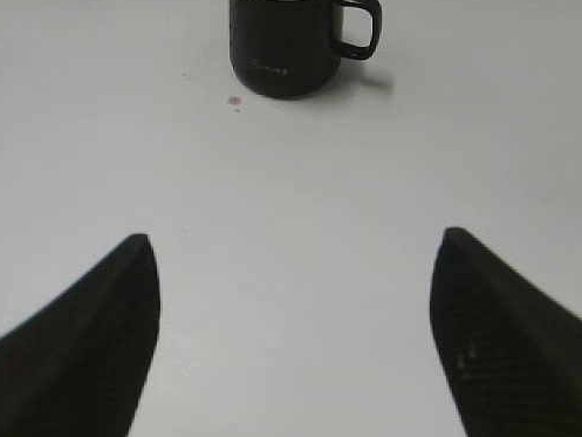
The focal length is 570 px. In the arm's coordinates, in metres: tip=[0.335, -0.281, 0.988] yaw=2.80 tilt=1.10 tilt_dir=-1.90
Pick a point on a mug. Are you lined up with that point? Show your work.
Mug: at (286, 21)
Spot straight below the gripper: below the image
Offset right in the image ≈ -0.007 m
Offset up in the image ≈ 0.259 m
Image right, in the arm's axes = (cos(yaw), sin(yaw)) = (cos(2.80), sin(2.80)) = (-0.942, 0.335)
Image up, in the arm's axes = (-sin(yaw), cos(yaw)) = (-0.335, -0.942)
Move = offset right × image right + offset up × image up = -0.007 × (-0.942, 0.335) + 0.259 × (-0.335, -0.942) = (-0.080, -0.246) m
New position = tip + move = (0.335, -0.281) + (-0.080, -0.246) = (0.255, -0.527) m
Distance to move = √((-0.080)² + (-0.246)²) = 0.259 m
Lined up (within 0.02 m)? 0.259 ≥ 0.02, so no
